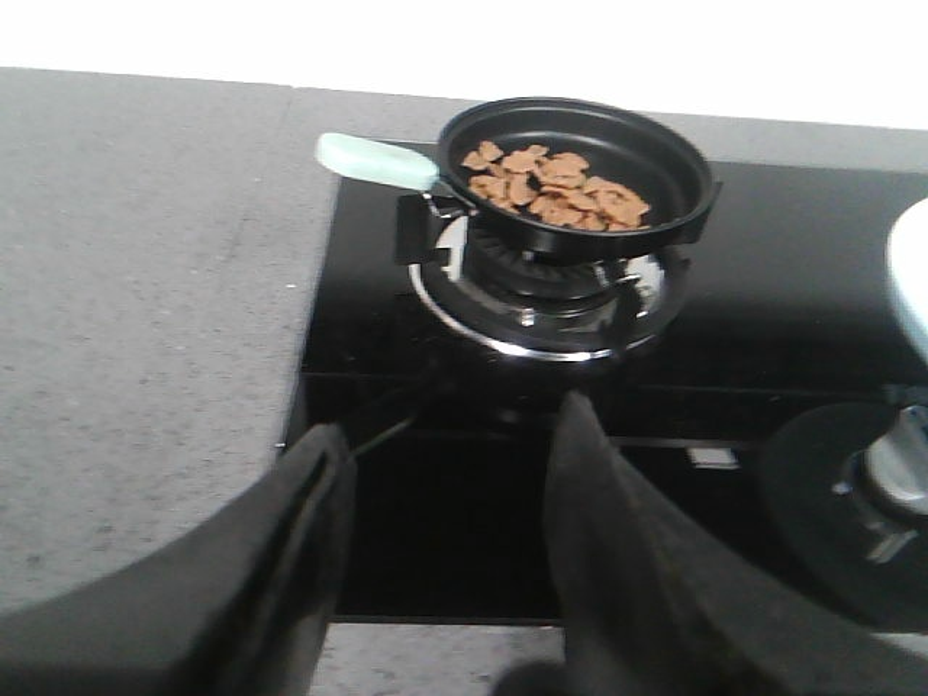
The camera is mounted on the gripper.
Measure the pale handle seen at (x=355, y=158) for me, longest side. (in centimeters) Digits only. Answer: 6.2
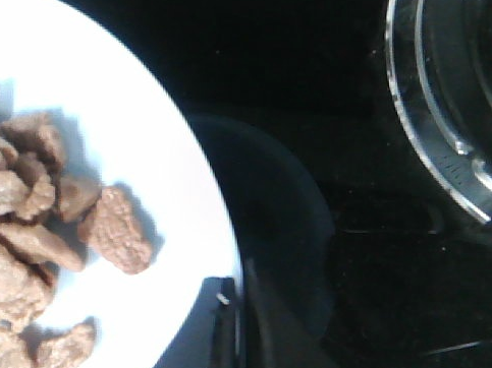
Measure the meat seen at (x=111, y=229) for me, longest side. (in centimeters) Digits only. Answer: 2.1
